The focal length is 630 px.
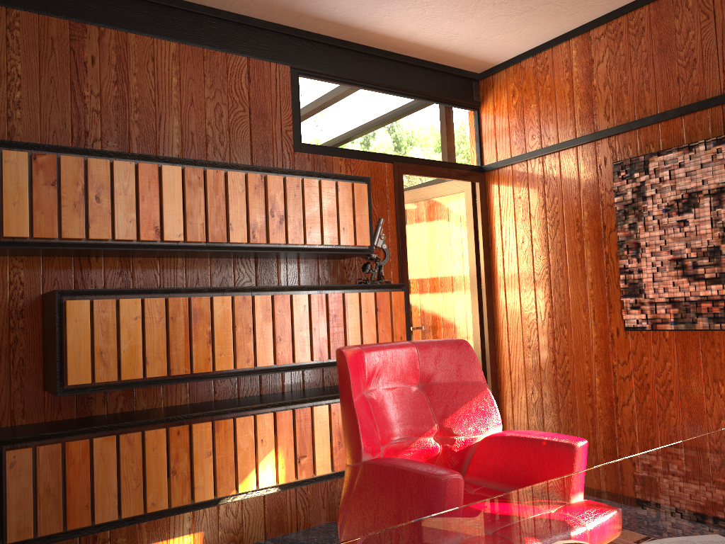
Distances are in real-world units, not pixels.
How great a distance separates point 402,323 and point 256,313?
31.9 inches

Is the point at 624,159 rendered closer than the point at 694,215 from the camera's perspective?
No

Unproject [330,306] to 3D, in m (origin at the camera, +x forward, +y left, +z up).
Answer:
(2.95, 0.15, -0.16)

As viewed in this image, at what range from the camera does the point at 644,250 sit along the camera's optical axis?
3109mm

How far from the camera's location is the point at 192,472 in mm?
2536

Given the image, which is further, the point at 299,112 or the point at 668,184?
the point at 299,112

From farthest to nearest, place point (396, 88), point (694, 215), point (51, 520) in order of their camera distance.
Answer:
1. point (396, 88)
2. point (694, 215)
3. point (51, 520)

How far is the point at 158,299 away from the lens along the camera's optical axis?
250cm

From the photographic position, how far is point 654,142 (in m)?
3.12

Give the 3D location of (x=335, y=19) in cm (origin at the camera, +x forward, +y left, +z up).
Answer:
(324, 14, 130)

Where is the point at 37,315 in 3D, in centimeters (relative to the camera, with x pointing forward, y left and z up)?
(253, 131, -18)

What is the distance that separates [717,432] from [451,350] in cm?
88

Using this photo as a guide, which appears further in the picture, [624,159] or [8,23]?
[624,159]

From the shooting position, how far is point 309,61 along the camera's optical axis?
337 centimetres

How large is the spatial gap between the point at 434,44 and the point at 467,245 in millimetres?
1272

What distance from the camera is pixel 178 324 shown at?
253cm

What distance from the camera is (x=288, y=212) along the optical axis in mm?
2864

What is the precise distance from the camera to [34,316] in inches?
99.5

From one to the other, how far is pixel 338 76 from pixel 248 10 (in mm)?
607

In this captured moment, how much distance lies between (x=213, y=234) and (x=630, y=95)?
2217 millimetres

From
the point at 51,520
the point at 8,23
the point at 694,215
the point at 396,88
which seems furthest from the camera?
the point at 396,88

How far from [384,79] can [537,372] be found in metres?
1.94

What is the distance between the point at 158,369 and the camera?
8.13 feet
